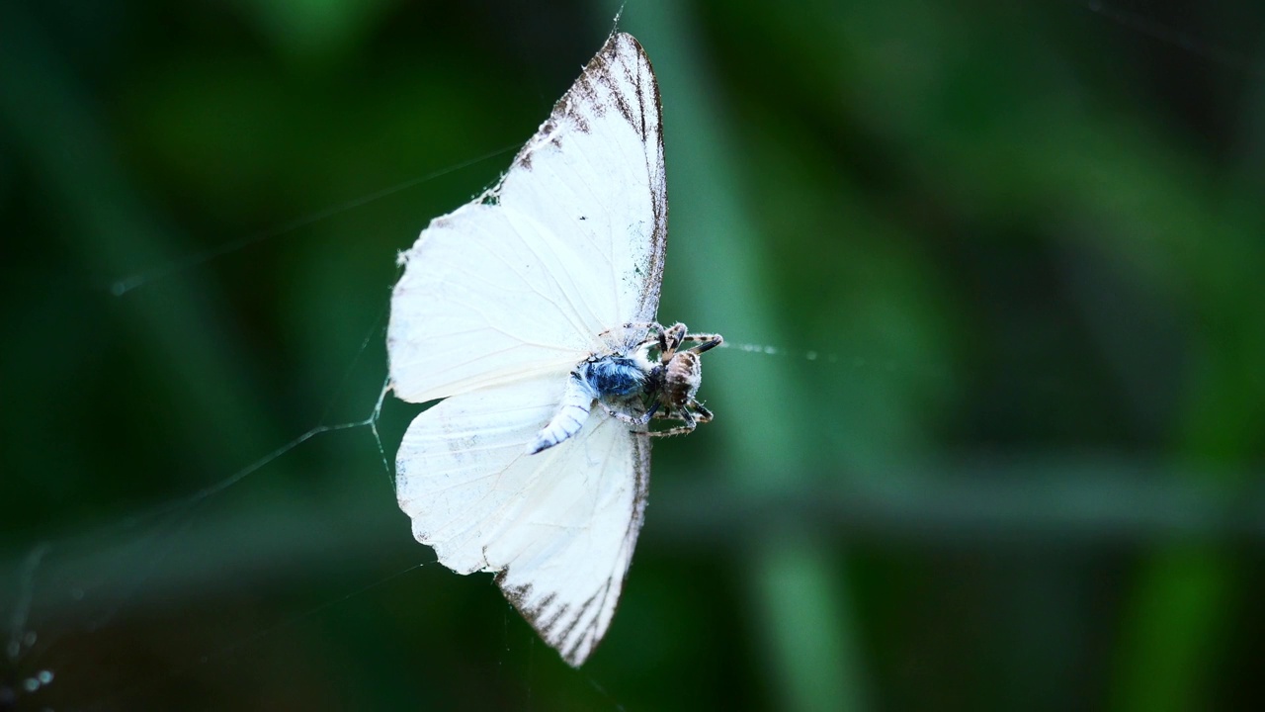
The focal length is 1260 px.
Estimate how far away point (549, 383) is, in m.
0.104
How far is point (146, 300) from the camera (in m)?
0.140
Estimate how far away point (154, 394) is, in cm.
14.4
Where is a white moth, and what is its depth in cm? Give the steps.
Location: (549, 357)
Endpoints: (519, 611), (610, 39)
Apparent span = √((610 - 519)² + (611 - 39)²) = 579 px
Physical span ≈ 4.5 cm
Depth = focal length × physical span / apparent span = 1260 × 4.5 / 579 = 9.8 cm
